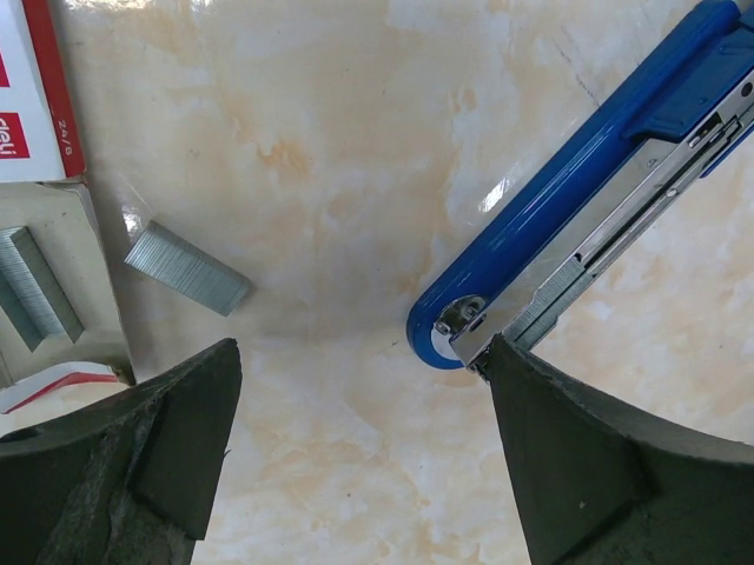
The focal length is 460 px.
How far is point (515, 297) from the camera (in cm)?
14.8
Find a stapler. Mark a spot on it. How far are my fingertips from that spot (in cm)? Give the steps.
Where the fingertips would meet: pixel (365, 349), depth ≈ 14.9 cm
Stapler: pixel (679, 114), depth ≈ 13.9 cm
Ahead = object depth - fingertip depth = 13.9 - 14.9 = -1.0 cm
Right of the fingertips ≈ 9.6 cm
Down from the fingertips ≈ -7.2 cm
Total distance = √(ahead² + right² + down²) = √((-1.0)² + 9.6² + (-7.2)²) = 12.0 cm
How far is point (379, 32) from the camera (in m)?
0.127
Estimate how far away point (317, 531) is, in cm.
21.5
